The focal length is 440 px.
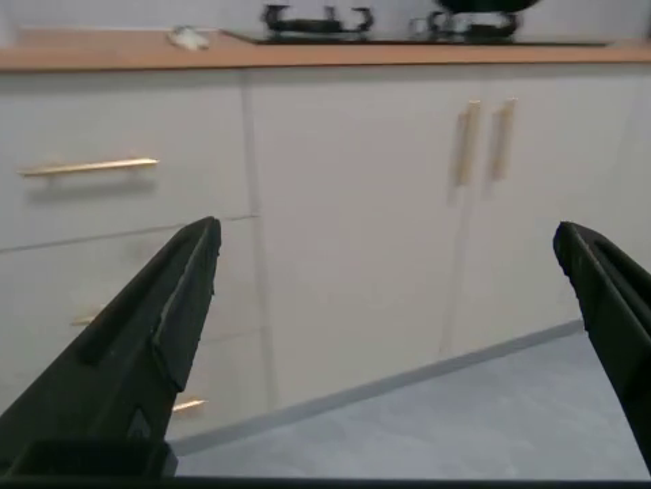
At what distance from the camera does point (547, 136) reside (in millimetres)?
893

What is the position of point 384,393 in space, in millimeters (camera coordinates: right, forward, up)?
(144, 1061, -359)

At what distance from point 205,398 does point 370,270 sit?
16.35 inches

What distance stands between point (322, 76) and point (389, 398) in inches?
29.35

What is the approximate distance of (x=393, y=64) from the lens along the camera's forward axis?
0.69m

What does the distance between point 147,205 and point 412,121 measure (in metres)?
0.45

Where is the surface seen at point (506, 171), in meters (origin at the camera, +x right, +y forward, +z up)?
(0.381, 0.900, 0.153)

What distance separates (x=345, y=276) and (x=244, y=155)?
0.33 metres

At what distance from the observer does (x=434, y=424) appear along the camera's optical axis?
1.00m

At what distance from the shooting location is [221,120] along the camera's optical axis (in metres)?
0.62

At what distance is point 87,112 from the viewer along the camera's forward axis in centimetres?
55.1

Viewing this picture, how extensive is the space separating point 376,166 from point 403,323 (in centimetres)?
42.5

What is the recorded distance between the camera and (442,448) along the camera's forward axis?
3.125 ft

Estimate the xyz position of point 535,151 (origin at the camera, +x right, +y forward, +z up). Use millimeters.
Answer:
(443, 900, 197)

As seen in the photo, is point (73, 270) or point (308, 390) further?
point (308, 390)

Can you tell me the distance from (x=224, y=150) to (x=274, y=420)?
0.63m

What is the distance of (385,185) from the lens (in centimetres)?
80.2

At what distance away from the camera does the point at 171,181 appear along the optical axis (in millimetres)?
638

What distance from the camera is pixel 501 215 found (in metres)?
0.96

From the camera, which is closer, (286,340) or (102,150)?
(102,150)

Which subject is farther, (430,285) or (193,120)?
(430,285)
